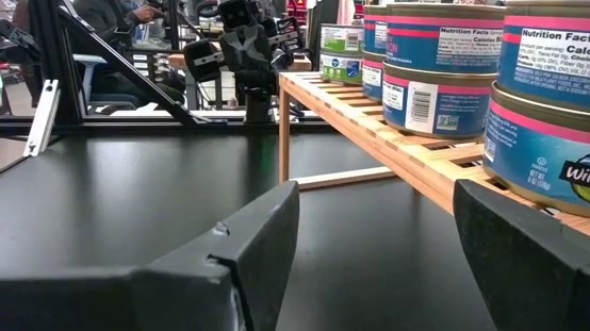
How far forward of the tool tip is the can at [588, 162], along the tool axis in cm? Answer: 3.5 cm
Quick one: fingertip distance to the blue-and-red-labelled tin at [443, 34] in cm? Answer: 14.3 cm
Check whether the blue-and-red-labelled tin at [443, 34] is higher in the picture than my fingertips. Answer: yes
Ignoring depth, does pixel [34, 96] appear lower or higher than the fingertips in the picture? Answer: higher
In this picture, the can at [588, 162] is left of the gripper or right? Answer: right
